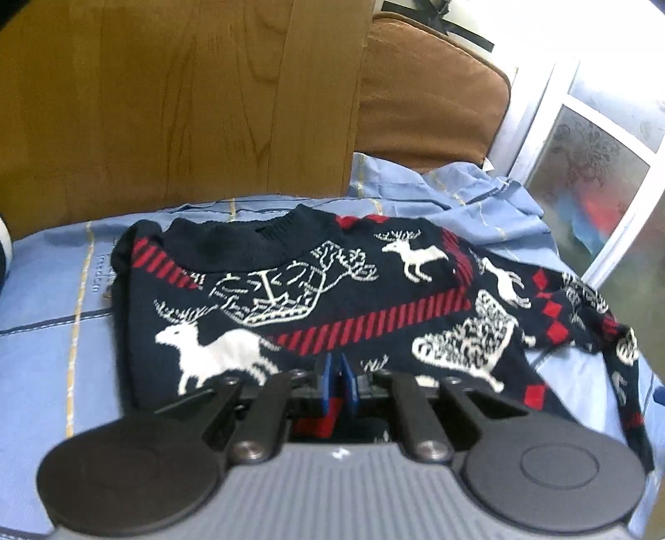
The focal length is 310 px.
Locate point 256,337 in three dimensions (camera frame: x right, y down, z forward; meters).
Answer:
(-0.049, 0.033, 0.181)

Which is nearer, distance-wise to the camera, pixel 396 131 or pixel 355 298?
pixel 355 298

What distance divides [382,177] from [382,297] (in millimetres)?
180

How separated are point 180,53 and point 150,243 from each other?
165 mm

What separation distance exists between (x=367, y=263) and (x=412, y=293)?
1.79 inches

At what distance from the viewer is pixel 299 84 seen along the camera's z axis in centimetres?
25.7

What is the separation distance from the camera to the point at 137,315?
0.154 meters

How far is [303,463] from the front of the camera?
55mm

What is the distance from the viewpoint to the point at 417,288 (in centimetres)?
25.0

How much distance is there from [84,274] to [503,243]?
453 mm

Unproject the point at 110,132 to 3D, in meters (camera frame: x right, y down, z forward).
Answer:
(-0.197, -0.130, 0.190)

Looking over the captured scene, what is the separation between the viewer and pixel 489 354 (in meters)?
0.213

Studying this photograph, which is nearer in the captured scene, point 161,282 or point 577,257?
point 161,282

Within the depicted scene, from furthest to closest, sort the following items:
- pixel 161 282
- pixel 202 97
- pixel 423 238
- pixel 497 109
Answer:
pixel 497 109 → pixel 423 238 → pixel 202 97 → pixel 161 282

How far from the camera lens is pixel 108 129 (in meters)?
0.187

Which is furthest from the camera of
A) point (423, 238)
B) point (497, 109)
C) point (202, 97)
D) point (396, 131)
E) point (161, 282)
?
point (497, 109)

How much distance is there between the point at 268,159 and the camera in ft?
0.976

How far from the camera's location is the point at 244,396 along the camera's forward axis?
0.088 metres

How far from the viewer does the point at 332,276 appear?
0.241 m

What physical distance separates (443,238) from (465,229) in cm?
4.8

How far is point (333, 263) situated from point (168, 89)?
0.214m

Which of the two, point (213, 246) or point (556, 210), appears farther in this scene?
point (556, 210)

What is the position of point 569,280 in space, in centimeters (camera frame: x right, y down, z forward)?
(27.5, -0.4, 29.5)
